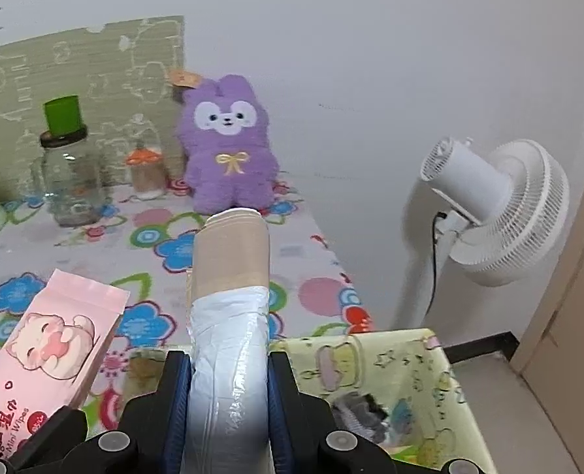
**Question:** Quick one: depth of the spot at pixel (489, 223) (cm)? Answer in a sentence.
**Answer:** Measured from the camera, the spot at pixel (489, 223) is 65.8 cm away.

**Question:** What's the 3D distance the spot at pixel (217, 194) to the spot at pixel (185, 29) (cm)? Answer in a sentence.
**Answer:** As the crow flies, the spot at pixel (217, 194) to the spot at pixel (185, 29) is 27.7 cm.

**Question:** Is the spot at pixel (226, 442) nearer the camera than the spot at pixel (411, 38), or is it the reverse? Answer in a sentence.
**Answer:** Of the spot at pixel (226, 442) and the spot at pixel (411, 38), the shallower in depth is the spot at pixel (226, 442).

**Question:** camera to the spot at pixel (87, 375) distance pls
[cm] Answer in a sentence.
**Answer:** The distance between the lens and the spot at pixel (87, 375) is 11.7 cm.

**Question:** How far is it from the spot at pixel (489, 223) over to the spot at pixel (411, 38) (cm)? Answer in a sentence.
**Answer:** The 3D distance between the spot at pixel (489, 223) and the spot at pixel (411, 38) comes to 35.8 cm.

